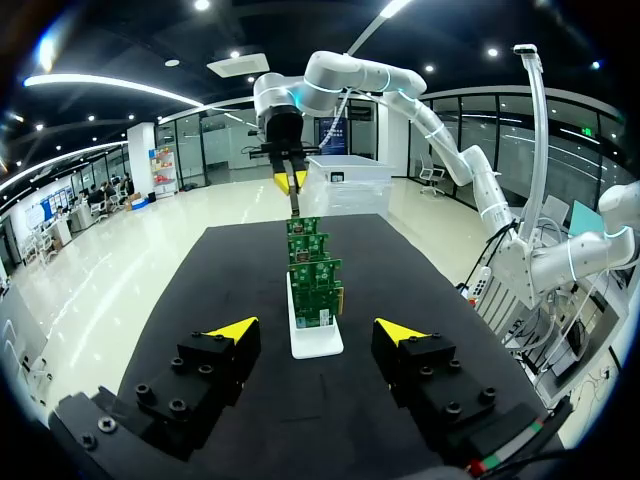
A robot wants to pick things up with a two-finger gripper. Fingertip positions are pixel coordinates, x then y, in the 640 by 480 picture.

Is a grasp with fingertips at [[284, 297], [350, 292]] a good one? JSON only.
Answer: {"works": false, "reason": "misses"}

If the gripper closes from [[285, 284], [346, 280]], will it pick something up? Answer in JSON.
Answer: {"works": true}

